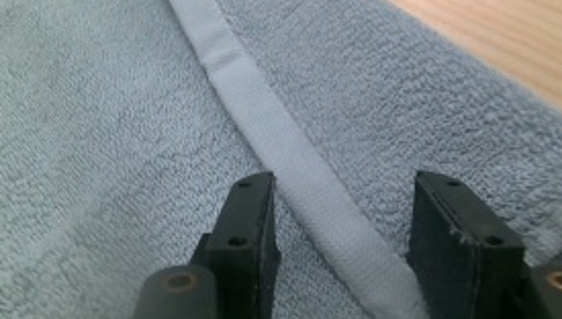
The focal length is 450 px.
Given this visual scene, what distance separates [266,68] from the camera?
0.505 feet

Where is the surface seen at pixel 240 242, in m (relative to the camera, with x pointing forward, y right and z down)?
(0.074, -0.007, 0.014)

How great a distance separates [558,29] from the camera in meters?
0.14

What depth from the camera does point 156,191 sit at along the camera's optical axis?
12.9cm

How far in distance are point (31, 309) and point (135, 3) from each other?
0.13 meters

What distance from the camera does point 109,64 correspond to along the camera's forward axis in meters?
0.18

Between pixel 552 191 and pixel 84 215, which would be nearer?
pixel 552 191

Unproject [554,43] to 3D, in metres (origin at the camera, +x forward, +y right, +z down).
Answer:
(0.141, 0.089, -0.038)

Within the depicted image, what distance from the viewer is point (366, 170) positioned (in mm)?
111

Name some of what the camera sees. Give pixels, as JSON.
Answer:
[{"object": "hemmed band", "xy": [283, 129]}]

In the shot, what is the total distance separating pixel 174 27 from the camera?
18.2 cm

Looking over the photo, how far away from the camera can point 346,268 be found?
0.10 m

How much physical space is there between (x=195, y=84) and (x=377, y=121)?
7.3 cm

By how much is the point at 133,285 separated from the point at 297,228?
42 mm

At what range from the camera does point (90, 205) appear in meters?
0.13

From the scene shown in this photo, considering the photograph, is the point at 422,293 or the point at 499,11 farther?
the point at 499,11

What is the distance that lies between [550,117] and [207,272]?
8.2 centimetres

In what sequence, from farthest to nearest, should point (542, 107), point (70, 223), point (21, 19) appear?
point (21, 19) > point (70, 223) > point (542, 107)
